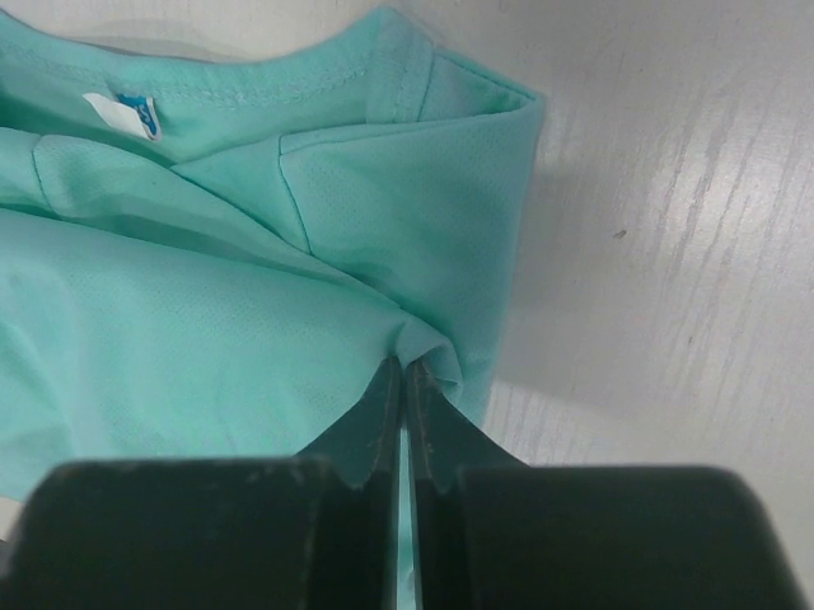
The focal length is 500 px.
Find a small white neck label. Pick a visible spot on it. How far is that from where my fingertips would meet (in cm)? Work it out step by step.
Where the fingertips would meet: pixel (403, 370), depth ≈ 14.9 cm
Small white neck label: pixel (131, 115), depth ≈ 15.7 cm
Forward = object depth − fingertip depth = 15.7 − 14.9 = 0.8 cm
Right of the fingertips ≈ -8.7 cm
Down from the fingertips ≈ -8.0 cm
Straight-line distance = √(forward² + right² + down²) = √(0.8² + (-8.7)² + (-8.0)²) = 11.8 cm
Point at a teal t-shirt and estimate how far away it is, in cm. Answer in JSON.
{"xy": [213, 282], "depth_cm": 15.3}
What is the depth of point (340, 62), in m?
0.138
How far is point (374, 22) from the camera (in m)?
0.132
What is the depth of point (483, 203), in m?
0.133
